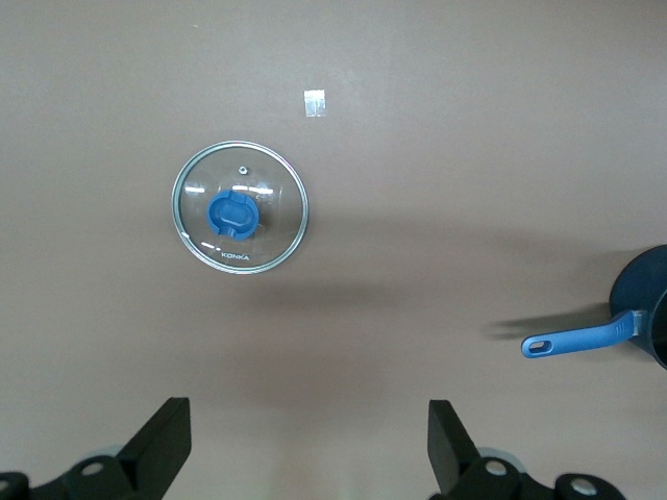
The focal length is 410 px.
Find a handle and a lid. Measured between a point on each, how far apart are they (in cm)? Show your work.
Handle: at (626, 325), depth ≈ 50.1 cm
Lid: at (240, 202), depth ≈ 46.9 cm
Difference across the image ≈ 49.8 cm
Depth difference = 50.1 − 46.9 = 3.2 cm
Straight-line distance = √(difference across the image² + depth difference²) = √(49.8² + 3.2²) = 49.9 cm
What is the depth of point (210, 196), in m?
0.517
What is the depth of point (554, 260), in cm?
56.3
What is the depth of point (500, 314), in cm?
58.0
